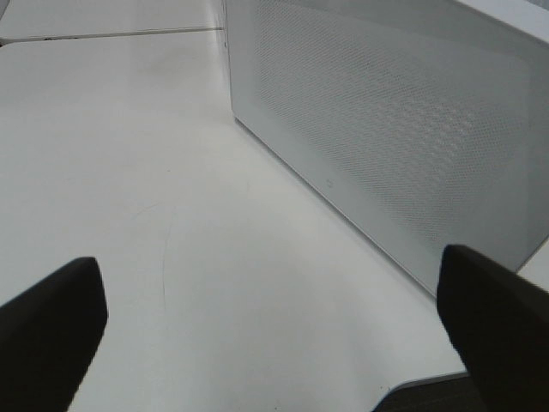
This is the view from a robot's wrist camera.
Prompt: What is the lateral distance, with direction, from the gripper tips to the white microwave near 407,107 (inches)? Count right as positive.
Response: 3.7

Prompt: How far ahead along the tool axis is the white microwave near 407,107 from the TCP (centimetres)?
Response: 18.4

